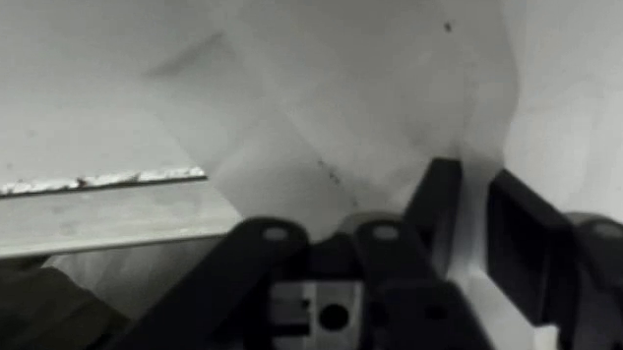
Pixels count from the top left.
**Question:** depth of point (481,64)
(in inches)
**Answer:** Its depth is about 6.8 in.

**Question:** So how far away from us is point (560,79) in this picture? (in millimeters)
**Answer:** Point (560,79) sits about 179 mm away.

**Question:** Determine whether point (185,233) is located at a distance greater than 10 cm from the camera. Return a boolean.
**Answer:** true

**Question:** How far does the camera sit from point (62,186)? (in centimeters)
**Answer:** Close to 18.9 cm.

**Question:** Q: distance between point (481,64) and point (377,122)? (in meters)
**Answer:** About 0.029 m apart.

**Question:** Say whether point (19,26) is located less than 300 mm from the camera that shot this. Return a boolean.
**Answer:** true

